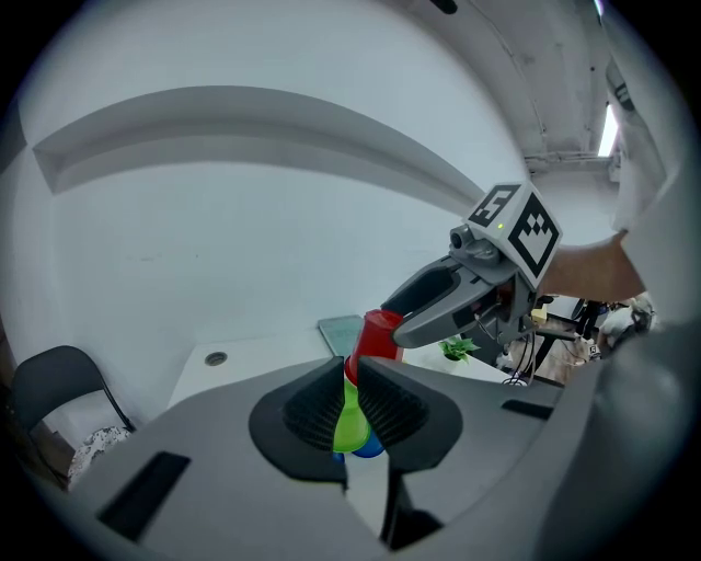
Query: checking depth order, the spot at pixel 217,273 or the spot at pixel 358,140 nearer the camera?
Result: spot at pixel 217,273
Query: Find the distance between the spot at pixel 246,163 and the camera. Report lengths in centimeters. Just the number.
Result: 39.0
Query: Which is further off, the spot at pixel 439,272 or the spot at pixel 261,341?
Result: spot at pixel 261,341
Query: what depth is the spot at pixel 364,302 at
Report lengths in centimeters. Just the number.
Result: 69.7
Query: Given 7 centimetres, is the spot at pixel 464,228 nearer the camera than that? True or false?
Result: False
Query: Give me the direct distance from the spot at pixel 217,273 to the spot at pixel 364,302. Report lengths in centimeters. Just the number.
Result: 55.0
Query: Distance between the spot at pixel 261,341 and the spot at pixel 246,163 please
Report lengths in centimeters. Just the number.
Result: 56.3
